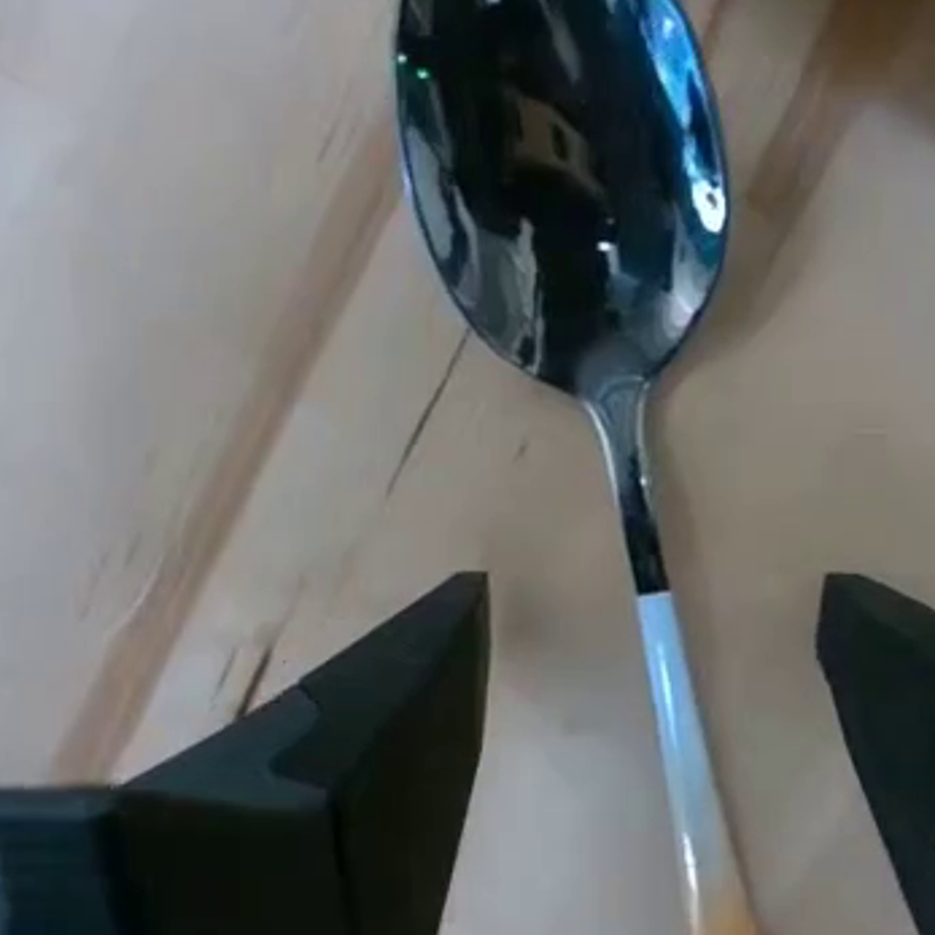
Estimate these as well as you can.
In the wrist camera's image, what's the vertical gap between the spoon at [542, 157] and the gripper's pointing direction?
5.4 cm up.
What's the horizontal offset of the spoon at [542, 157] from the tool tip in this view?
1.5 cm to the left.
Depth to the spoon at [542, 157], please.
8.6 cm.
